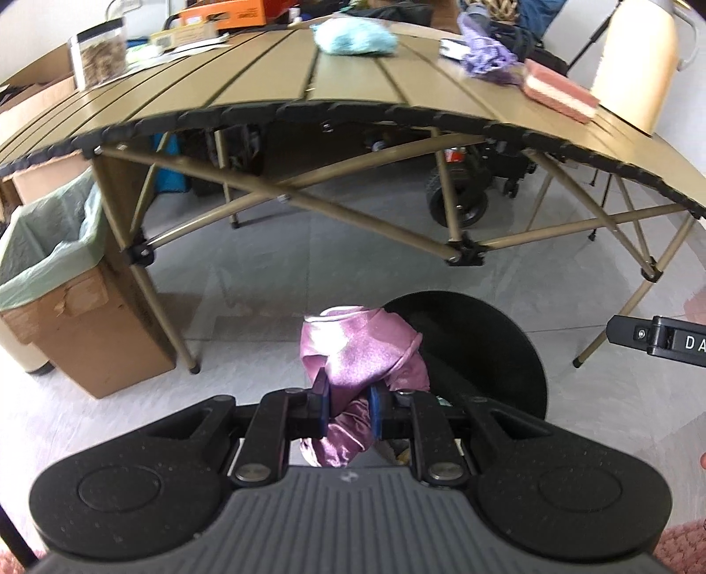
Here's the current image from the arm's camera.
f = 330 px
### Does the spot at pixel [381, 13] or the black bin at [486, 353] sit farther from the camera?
The spot at pixel [381, 13] is the more distant one.

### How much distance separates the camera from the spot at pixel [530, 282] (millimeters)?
The depth is 783 mm.

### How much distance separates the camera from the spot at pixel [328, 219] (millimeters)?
876 mm or so.

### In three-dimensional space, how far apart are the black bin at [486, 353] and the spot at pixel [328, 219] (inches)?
Roughly 23.7 in.

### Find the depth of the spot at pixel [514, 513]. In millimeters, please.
About 44 mm from the camera.

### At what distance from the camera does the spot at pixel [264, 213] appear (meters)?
0.881 m, roughly.

